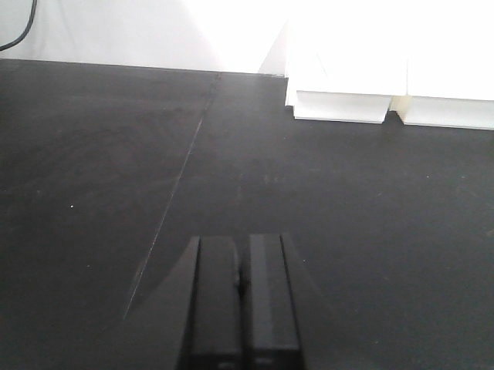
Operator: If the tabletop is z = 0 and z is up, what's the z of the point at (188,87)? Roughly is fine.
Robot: approx. 0.00 meters
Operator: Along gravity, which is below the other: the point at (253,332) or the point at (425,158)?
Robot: the point at (425,158)
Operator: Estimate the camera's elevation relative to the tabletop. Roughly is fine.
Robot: approx. 0.24 meters
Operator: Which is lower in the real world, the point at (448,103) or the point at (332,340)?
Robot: the point at (448,103)
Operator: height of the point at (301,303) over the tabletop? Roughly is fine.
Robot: approx. 0.17 meters
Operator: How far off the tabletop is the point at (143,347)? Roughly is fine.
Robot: approx. 0.18 meters
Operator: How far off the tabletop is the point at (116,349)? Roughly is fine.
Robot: approx. 0.18 meters
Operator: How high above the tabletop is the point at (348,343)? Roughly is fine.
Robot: approx. 0.18 meters
